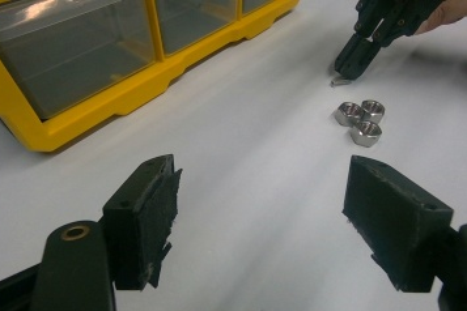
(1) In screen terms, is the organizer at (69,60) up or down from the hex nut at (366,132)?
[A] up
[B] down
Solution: [A]
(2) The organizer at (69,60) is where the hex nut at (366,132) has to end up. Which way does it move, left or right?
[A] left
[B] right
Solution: [A]
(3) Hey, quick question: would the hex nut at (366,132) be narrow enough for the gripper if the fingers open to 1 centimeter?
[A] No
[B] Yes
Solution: [A]
